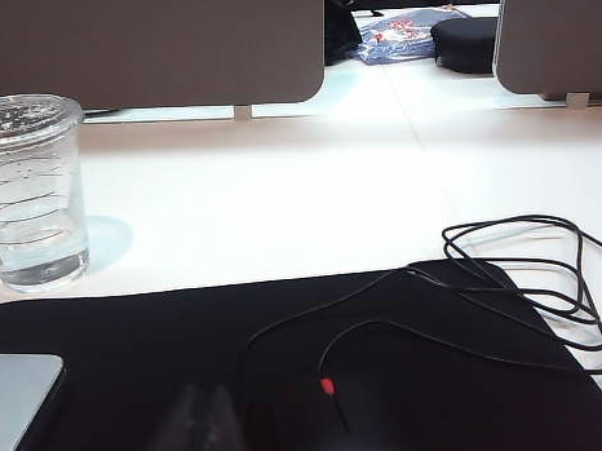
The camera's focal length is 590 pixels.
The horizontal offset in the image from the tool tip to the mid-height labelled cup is sixteen centimetres to the left.
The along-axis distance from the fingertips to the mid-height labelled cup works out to twenty-six centimetres.
